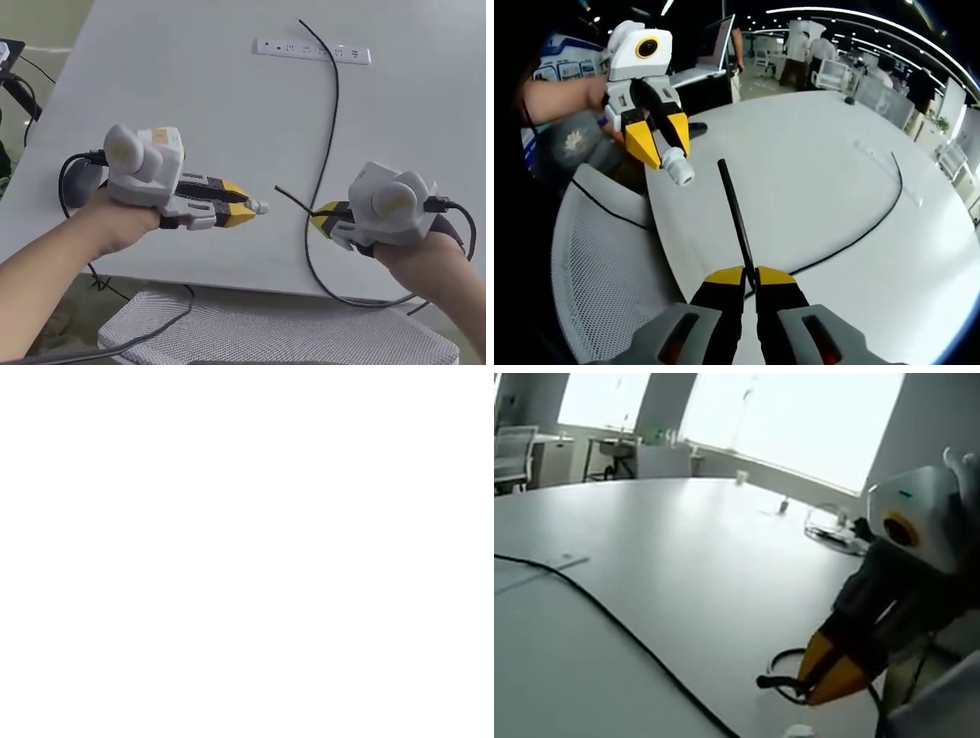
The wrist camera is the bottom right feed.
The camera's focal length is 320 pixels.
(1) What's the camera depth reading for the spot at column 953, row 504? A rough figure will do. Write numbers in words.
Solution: fifteen centimetres
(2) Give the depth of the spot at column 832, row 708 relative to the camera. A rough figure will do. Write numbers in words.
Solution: thirty-six centimetres
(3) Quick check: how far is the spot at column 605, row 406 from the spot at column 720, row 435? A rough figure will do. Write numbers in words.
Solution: one hundred eighty-four centimetres
